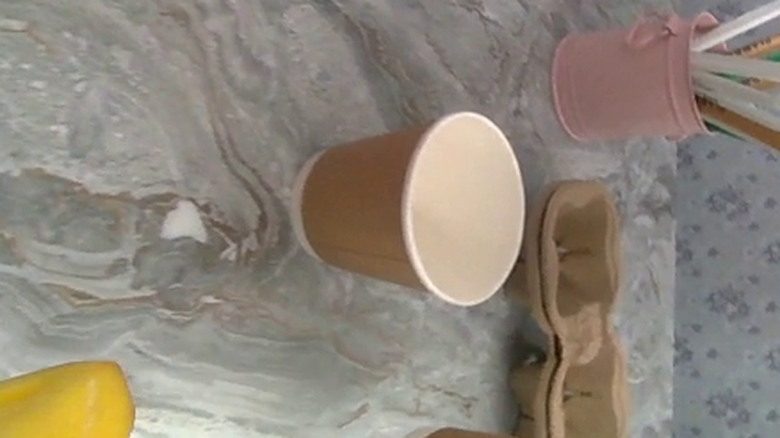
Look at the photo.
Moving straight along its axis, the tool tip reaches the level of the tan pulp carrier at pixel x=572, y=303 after 33.1 centimetres.
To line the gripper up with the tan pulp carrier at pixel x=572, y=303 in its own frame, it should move 7.2 centimetres right and 25.3 centimetres down.
